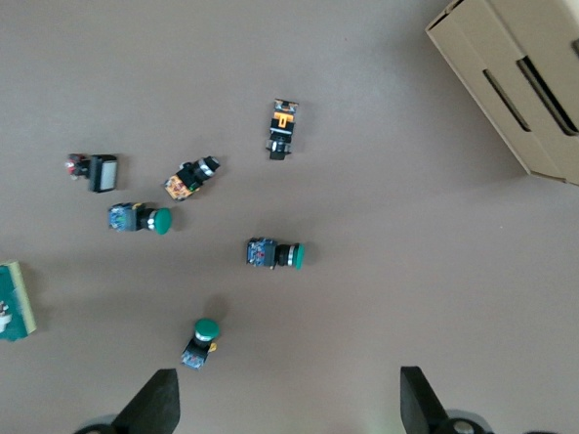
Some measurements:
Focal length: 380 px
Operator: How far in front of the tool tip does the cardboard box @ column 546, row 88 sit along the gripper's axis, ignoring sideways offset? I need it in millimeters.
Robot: Something like 191mm.
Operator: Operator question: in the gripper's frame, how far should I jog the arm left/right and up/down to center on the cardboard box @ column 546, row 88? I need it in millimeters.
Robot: Move the gripper 220mm right and 171mm up.
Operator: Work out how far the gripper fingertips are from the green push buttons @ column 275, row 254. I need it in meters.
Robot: approx 0.380m
